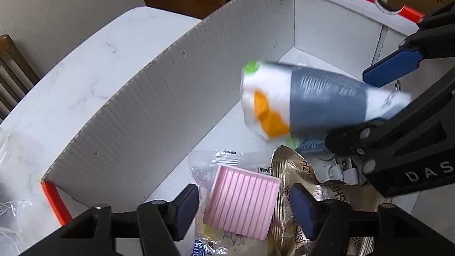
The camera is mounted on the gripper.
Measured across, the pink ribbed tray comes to 42 millimeters.
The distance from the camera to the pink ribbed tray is 165 millimeters.
